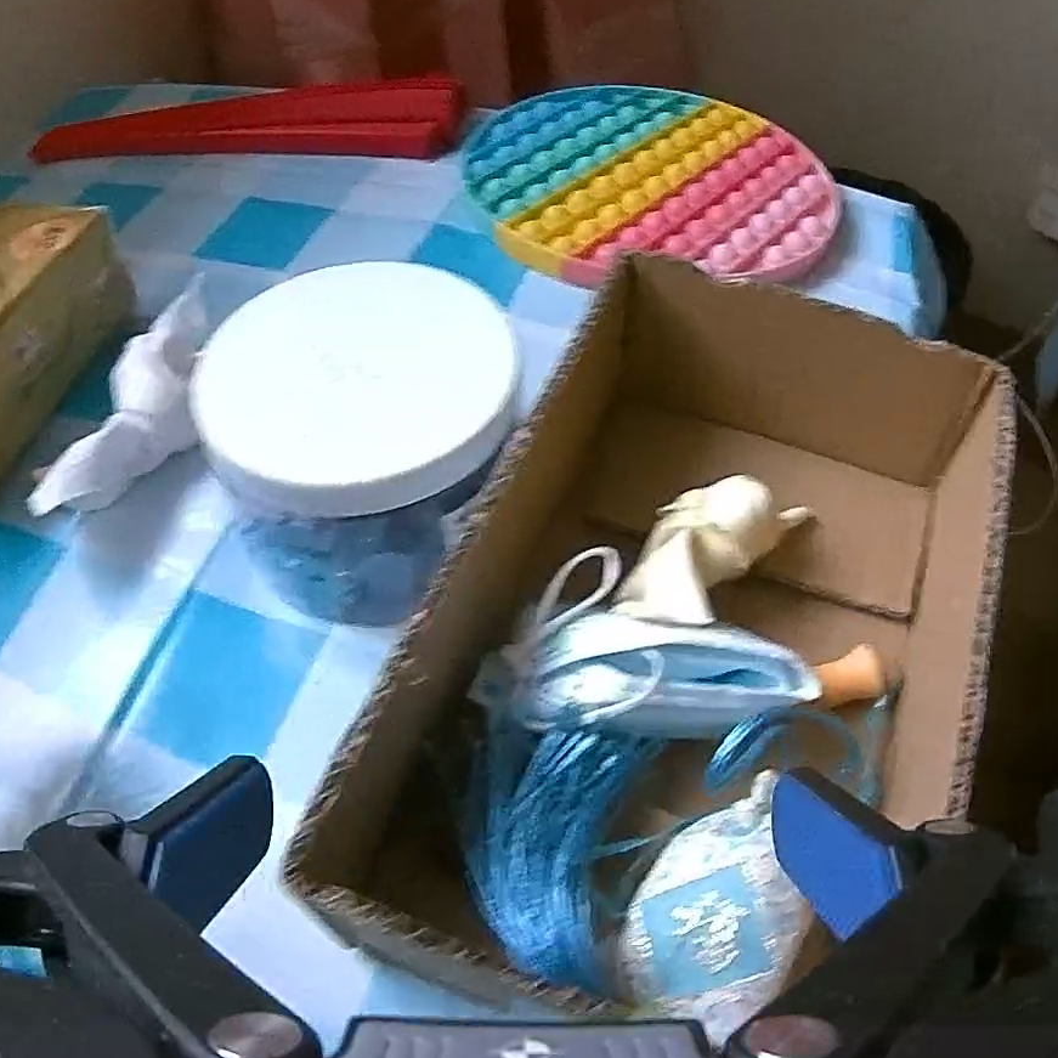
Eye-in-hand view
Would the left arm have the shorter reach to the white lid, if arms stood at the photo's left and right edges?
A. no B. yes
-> B
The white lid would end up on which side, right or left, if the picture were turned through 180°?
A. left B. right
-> B
